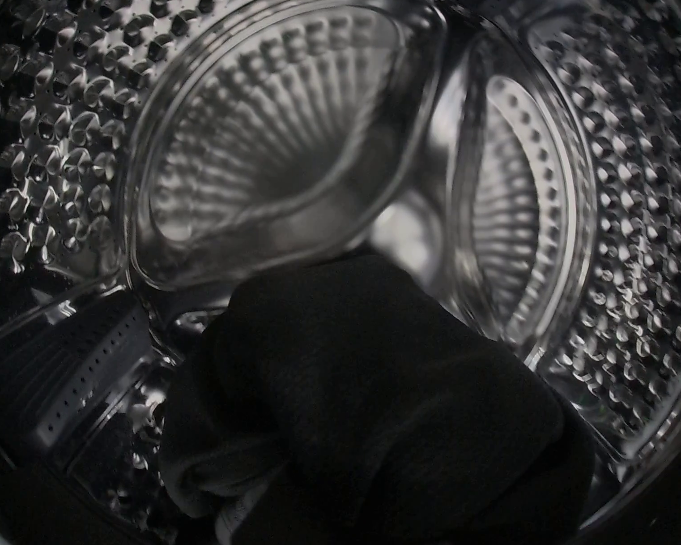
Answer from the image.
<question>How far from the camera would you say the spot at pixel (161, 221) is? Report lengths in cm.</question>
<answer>about 18.1 centimetres</answer>
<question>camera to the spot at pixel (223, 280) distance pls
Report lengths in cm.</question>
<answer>about 19.1 centimetres</answer>
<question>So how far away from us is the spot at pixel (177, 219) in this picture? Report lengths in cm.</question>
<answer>about 18.1 centimetres</answer>
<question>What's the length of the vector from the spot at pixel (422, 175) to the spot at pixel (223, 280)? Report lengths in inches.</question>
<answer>about 7.1 inches</answer>
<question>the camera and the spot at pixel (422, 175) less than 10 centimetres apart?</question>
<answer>nope</answer>
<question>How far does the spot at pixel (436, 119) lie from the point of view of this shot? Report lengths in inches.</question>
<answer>about 5.7 inches</answer>
